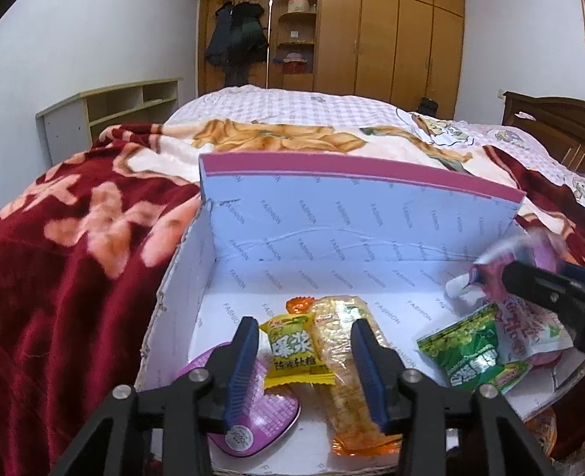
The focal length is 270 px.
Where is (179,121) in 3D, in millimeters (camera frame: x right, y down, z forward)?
(-375, -390, 771)

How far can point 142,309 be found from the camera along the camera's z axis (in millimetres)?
154

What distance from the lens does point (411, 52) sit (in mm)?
2082

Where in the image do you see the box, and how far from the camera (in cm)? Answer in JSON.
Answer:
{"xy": [244, 237], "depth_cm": 20.4}

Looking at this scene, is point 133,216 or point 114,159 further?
point 114,159

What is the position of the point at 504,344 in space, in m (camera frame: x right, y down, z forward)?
(0.140, 0.068, 0.123)

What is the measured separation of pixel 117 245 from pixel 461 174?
29.8cm

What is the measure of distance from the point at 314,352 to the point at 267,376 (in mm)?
26

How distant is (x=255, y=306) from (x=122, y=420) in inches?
5.03

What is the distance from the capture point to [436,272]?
0.210 m

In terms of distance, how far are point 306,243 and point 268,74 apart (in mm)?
3152

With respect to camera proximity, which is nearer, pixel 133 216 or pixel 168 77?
pixel 133 216

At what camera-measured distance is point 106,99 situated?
107.0cm

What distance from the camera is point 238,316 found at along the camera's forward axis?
0.549ft

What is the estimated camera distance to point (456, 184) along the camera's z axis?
17.6 centimetres

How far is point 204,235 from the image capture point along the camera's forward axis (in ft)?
0.593

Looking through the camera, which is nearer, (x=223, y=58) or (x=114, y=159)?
(x=114, y=159)

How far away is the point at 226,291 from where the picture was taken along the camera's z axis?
0.608 feet
